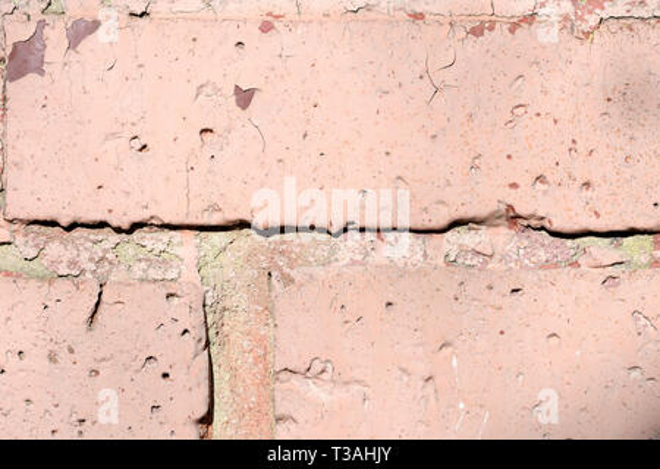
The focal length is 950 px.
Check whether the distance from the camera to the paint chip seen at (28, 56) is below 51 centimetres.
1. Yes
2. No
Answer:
1. Yes
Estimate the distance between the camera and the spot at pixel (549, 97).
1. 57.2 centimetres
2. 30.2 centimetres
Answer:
2. 30.2 centimetres
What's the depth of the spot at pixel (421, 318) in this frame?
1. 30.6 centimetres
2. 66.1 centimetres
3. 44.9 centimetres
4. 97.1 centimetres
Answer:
1. 30.6 centimetres
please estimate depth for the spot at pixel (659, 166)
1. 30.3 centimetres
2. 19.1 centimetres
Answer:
1. 30.3 centimetres
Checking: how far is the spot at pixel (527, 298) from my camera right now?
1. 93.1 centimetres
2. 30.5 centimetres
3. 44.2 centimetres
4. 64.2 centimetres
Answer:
2. 30.5 centimetres
